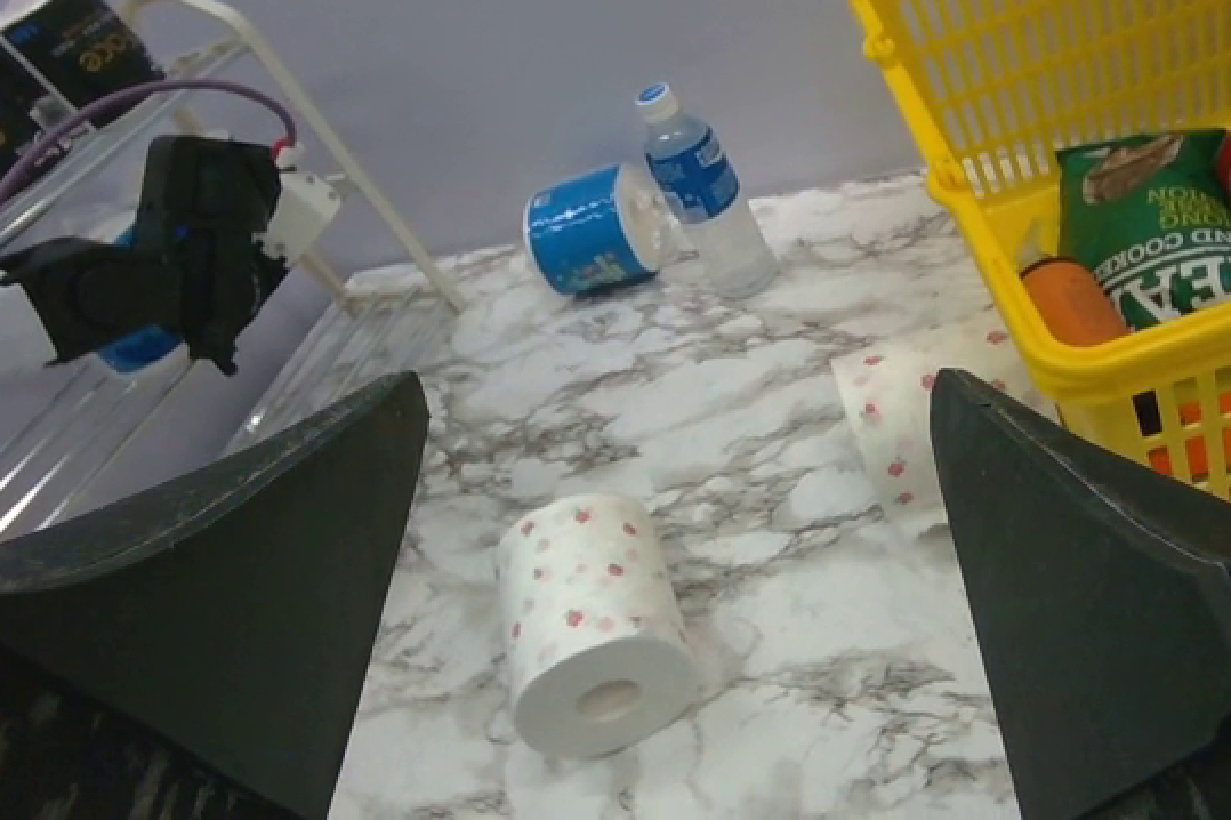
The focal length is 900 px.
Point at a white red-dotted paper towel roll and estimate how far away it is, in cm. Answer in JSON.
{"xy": [601, 670], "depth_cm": 50.0}
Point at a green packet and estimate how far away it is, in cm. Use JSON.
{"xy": [1149, 224], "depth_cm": 58.3}
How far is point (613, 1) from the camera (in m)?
0.837
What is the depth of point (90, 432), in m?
0.775
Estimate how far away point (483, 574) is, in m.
0.698
